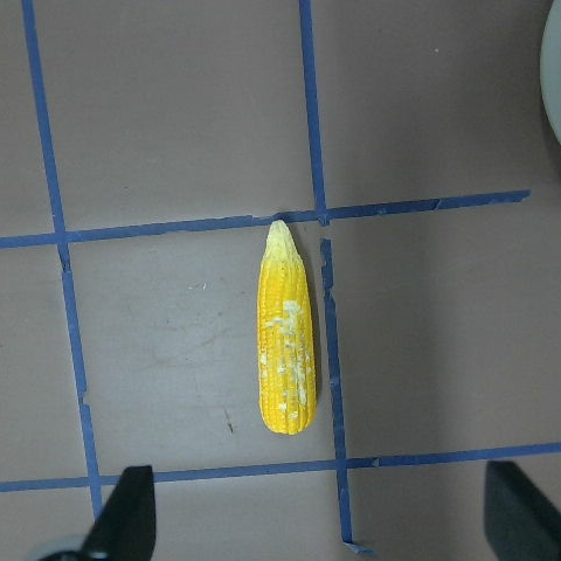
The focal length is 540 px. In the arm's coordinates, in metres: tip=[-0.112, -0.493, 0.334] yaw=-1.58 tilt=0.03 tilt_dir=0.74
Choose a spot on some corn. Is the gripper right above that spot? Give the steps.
Corn: pixel (284, 310)
Spot straight below the gripper: (298, 320)
Gap right in the picture ≈ -0.011 m
Gap up in the picture ≈ 0.009 m
Picture right, in the arm's axes = (cos(yaw), sin(yaw)) = (cos(-1.58), sin(-1.58)) = (-0.009, -1.000)
Picture up, in the arm's axes = (-sin(yaw), cos(yaw)) = (1.000, -0.009)
Move = gap right · picture right + gap up · picture up = -0.011 · (-0.009, -1.000) + 0.009 · (1.000, -0.009) = (0.009, 0.011) m
Target = tip + move = (-0.112, -0.493) + (0.009, 0.011) = (-0.103, -0.482) m
Distance to move = √(0.009² + 0.011²) = 0.014 m
Lined up (within 0.02 m)? 0.014 < 0.02, so yes
